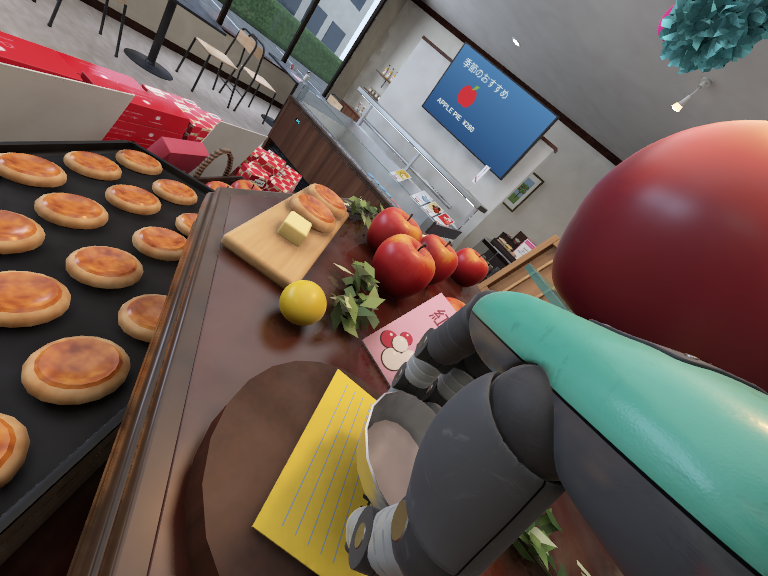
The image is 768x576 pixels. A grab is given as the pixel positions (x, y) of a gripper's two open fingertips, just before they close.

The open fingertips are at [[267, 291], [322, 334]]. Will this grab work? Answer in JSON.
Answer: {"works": true}

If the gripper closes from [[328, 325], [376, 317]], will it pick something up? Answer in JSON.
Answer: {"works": true}

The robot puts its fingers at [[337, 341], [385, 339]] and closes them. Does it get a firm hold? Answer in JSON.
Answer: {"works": false, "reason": "slips"}

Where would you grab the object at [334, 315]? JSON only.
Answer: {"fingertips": [[330, 300], [370, 342]]}

